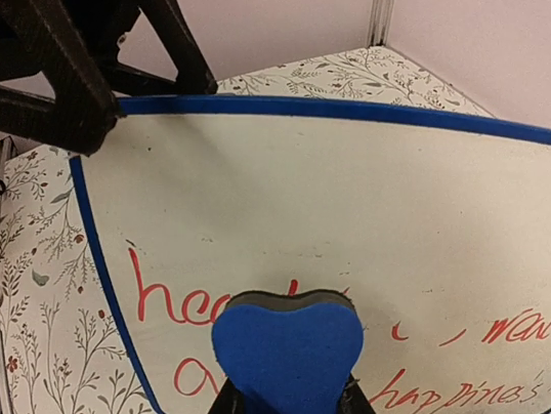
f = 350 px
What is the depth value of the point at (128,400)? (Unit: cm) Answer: 22.3 centimetres
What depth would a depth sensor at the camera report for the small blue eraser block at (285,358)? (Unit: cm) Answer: 7.9 centimetres
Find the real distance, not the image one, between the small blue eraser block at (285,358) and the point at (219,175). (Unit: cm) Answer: 6.2 centimetres
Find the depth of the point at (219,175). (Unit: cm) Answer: 11.4 centimetres
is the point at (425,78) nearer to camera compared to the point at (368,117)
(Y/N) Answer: N
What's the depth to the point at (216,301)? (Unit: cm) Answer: 14.1 centimetres
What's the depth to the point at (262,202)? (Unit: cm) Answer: 11.8 centimetres
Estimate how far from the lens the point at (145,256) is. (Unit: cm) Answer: 13.3 centimetres
